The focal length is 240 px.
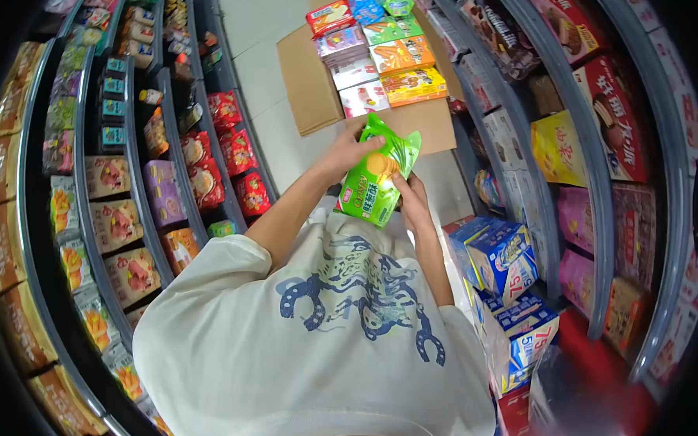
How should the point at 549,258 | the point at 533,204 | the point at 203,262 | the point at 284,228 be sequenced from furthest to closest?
the point at 533,204
the point at 549,258
the point at 284,228
the point at 203,262

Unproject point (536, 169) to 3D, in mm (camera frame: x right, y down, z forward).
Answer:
(581, -148, 568)

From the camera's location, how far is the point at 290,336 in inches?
7.27

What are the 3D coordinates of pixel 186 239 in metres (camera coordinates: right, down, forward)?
(-0.611, 0.082, 0.754)

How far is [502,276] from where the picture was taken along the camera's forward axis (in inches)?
29.45

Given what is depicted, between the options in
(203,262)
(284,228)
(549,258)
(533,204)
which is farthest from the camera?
(533,204)

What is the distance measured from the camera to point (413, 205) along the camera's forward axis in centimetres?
40.8

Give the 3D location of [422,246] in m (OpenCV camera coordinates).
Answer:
(0.136, 0.054, 0.432)

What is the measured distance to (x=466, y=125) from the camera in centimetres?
112.9

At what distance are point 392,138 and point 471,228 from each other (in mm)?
795

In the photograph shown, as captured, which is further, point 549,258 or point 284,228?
point 549,258

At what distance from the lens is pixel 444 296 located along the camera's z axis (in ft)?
1.354

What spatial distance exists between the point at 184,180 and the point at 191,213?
0.143m

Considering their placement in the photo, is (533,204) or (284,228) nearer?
(284,228)

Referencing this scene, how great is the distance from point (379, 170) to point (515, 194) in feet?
2.323

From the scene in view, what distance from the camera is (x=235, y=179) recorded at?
1.381m

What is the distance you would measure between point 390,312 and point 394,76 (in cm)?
58.4

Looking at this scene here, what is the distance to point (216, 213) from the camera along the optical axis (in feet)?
3.446

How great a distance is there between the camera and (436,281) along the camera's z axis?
1.360 ft

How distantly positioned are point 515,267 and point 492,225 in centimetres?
20.5

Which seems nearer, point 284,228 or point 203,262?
point 203,262

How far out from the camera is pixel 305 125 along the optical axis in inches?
26.29

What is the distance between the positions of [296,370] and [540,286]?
1.134 metres
